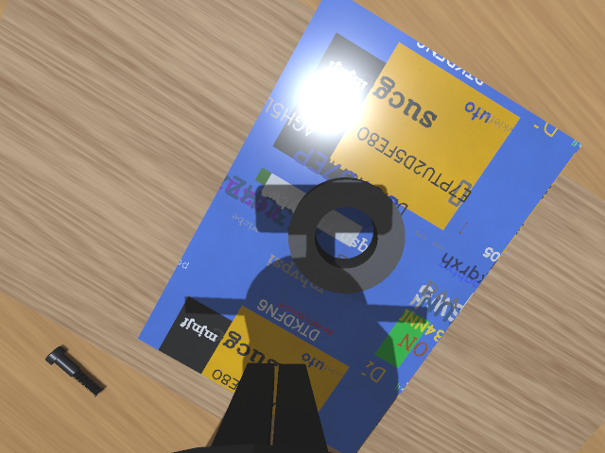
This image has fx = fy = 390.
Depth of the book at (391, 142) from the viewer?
20.7 centimetres
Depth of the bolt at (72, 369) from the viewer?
27.4 centimetres
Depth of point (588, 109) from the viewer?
23.2 centimetres
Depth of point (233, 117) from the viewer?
24.2 centimetres
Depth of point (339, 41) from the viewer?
19.9 centimetres
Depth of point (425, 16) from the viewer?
22.7 centimetres
